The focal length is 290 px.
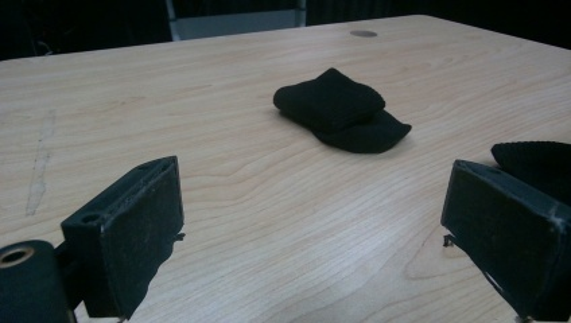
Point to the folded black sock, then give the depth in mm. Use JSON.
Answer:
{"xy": [341, 108], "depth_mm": 243}

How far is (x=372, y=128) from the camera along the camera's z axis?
234 mm

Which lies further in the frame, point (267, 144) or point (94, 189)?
point (267, 144)

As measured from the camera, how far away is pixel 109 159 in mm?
223

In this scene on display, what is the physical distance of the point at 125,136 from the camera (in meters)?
0.247

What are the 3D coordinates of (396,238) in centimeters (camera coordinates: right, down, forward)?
(6.4, 4.4, 16.8)

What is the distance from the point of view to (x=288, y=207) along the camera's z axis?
186 millimetres

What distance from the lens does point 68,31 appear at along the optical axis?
126.4 cm

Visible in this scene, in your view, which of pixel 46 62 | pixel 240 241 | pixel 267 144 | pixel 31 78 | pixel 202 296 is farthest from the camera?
pixel 46 62

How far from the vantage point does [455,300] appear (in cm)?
13.9

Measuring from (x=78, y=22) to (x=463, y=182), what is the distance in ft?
5.333

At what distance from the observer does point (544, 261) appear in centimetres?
6.1

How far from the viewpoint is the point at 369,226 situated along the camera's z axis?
0.175 meters

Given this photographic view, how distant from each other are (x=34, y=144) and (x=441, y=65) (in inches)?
18.44

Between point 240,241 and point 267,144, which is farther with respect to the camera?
point 267,144

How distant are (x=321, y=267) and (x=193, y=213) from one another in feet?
0.276

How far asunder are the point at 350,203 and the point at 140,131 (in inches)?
7.47

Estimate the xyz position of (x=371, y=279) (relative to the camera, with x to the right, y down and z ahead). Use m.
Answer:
(0.043, 0.059, 0.147)
